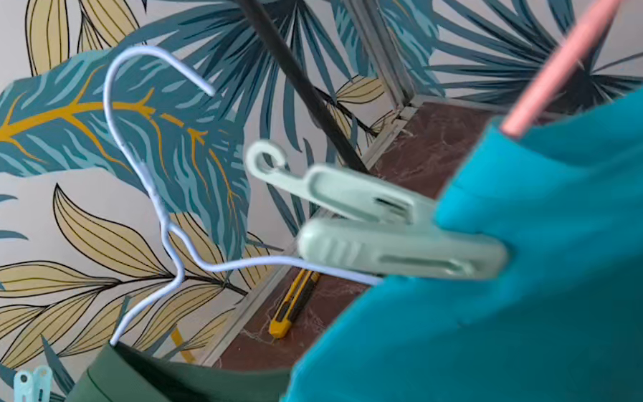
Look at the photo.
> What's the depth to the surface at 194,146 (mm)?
721 mm
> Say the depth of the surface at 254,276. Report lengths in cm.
85.9 cm
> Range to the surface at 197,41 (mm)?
684 mm
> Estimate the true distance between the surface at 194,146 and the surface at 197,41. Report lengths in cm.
13.9 cm
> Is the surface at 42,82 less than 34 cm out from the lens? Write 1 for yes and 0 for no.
0
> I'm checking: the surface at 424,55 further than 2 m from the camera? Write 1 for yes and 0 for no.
0
